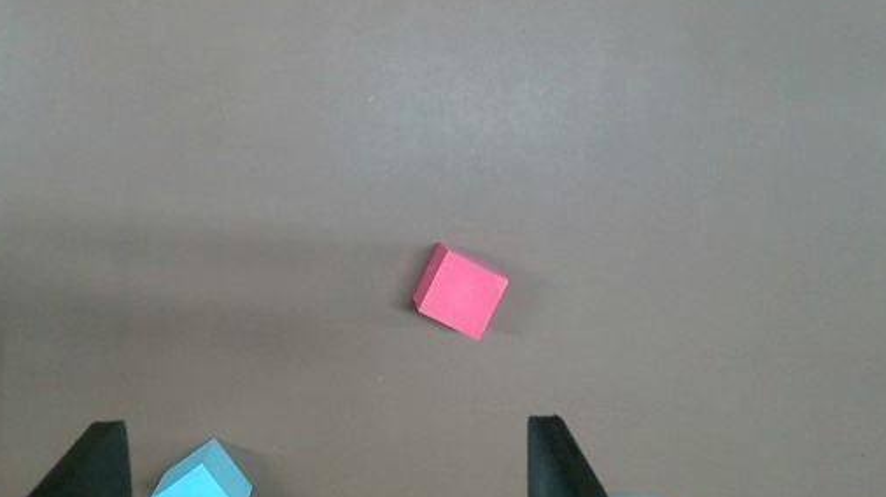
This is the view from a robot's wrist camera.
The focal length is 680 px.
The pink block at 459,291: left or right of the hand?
Right.
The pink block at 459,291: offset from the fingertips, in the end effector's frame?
Right: 87 mm, down: 84 mm, forward: 410 mm.
